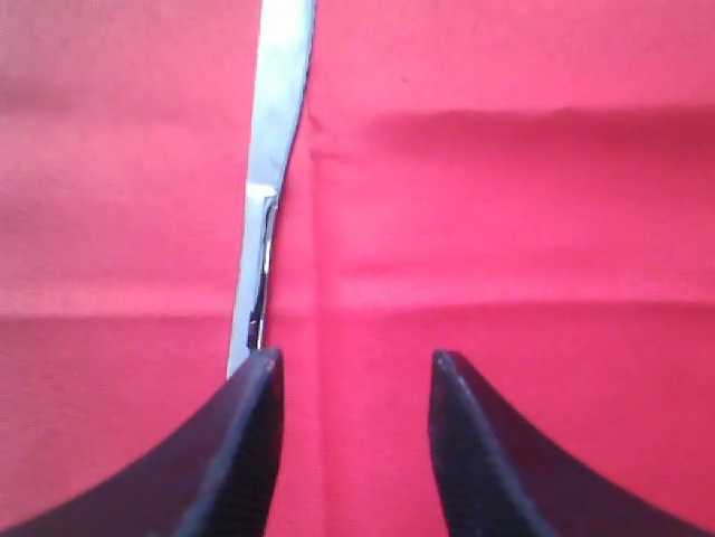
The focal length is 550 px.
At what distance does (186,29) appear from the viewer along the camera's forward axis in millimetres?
173

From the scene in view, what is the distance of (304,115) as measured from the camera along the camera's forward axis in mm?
169

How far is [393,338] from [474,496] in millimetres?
83

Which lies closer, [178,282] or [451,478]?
[451,478]

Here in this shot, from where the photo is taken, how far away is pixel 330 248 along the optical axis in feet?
0.555

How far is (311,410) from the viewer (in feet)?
0.558

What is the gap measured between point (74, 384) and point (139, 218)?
5.7 cm

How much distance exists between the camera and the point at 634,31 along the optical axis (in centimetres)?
15.9

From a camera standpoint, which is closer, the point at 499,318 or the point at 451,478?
the point at 451,478

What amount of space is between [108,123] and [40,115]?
0.023 m

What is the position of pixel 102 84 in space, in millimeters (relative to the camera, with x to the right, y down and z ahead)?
(-80, -50, 175)

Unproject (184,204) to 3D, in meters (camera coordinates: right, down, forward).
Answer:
(-0.054, -0.012, 0.173)

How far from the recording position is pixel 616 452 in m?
0.162

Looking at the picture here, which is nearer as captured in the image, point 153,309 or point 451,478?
point 451,478

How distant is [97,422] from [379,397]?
3.56 inches

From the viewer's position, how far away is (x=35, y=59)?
17.7cm

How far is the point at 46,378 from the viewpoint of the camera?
17.9cm

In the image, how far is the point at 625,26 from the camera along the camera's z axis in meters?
0.159

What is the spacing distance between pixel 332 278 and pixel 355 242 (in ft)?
0.043

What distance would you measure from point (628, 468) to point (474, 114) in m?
0.112

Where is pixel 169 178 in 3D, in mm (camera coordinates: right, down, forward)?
(-59, -21, 174)
